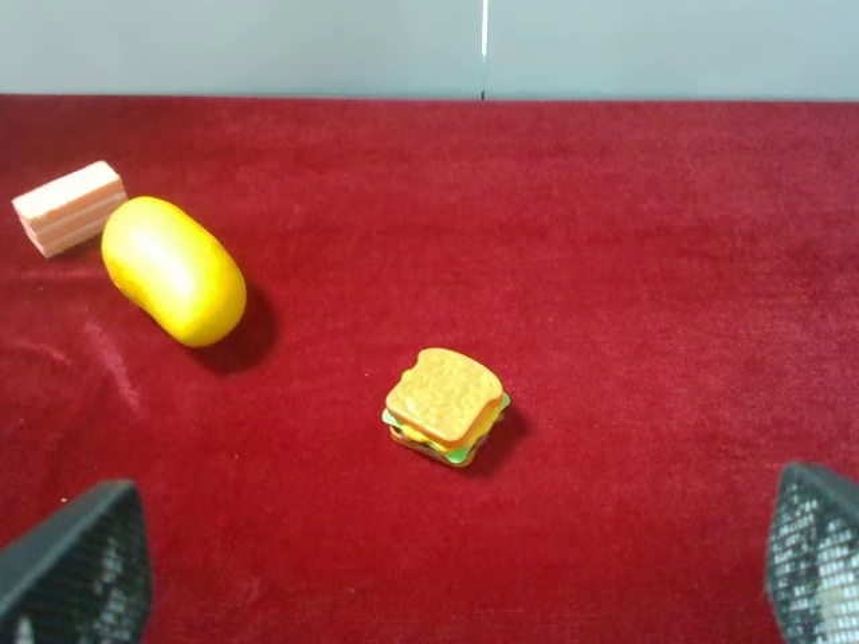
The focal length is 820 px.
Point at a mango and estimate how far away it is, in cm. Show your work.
Location: (168, 264)
Edges: (141, 306), (207, 230)
Apparent span = sqrt((207 - 141)^2 + (306 - 230)^2) = 101 px
Real span ≈ 5.8 cm
Distance from the camera = focal length * real span / apparent span = 820 * 5.8 / 101 = 47.1 cm
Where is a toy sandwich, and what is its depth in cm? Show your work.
Location: (446, 403)
Edges: (416, 449), (473, 360)
Apparent span = sqrt((473 - 416)^2 + (449 - 360)^2) = 106 px
Real span ≈ 5.7 cm
Distance from the camera = focal length * real span / apparent span = 820 * 5.7 / 106 = 44.1 cm
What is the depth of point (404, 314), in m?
0.51
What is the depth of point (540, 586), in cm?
38.9
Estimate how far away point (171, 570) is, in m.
0.40
